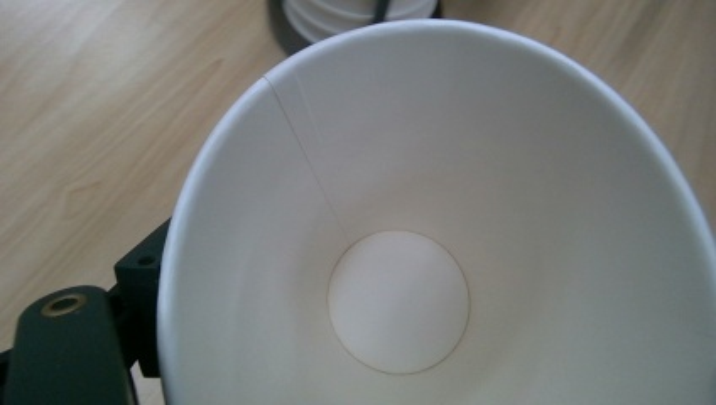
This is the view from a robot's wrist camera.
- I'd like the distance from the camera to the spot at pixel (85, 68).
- The depth is 0.20 m.
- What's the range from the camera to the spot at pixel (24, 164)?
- I'd say 0.18 m.
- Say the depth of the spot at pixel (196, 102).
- About 0.20 m.
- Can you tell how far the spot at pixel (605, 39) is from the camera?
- Depth: 0.25 m.
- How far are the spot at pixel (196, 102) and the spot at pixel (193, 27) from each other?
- Looks like 0.05 m.
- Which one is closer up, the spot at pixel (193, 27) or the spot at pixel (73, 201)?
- The spot at pixel (73, 201) is in front.
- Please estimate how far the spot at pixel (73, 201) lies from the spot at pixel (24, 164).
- I get 0.03 m.
